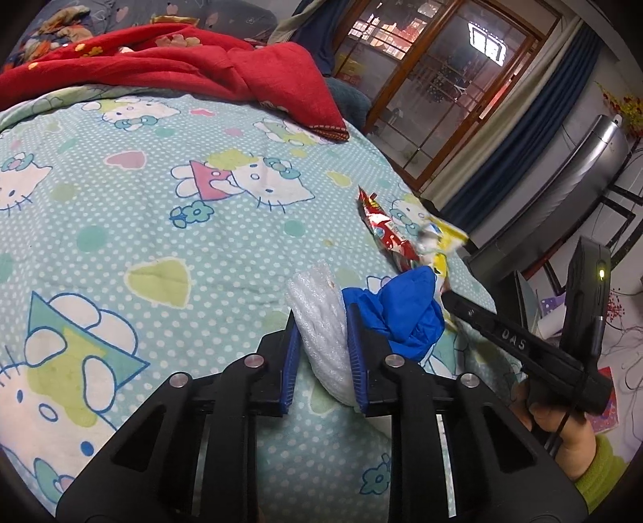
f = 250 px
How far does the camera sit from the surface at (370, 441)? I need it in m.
0.101m
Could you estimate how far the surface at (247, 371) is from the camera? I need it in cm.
7.1cm
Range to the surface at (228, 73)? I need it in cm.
25.2cm
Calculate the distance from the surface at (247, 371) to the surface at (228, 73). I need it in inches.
13.9in
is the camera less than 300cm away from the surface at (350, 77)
Yes
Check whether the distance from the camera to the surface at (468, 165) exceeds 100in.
No
